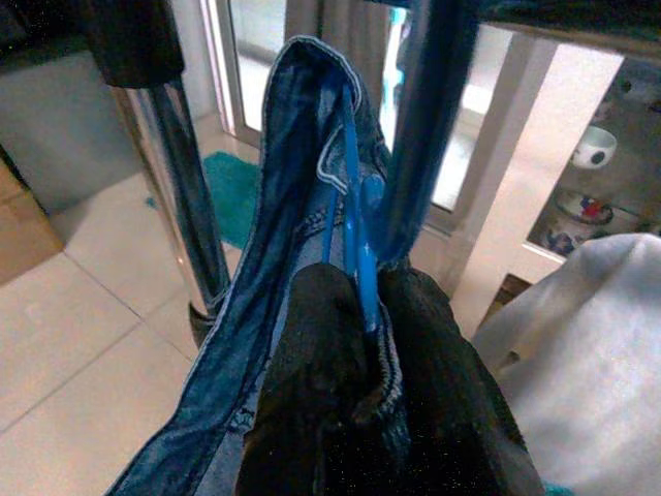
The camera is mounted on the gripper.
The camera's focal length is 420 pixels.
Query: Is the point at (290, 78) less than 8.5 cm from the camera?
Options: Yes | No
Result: No
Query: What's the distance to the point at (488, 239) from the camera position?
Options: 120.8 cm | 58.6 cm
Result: 58.6 cm
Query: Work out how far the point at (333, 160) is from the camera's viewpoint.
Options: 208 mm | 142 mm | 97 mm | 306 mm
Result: 142 mm
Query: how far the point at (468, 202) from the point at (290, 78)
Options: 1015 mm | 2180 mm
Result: 1015 mm
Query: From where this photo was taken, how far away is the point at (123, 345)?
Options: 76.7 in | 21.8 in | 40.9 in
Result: 40.9 in
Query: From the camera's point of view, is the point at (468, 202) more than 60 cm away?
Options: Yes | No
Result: Yes
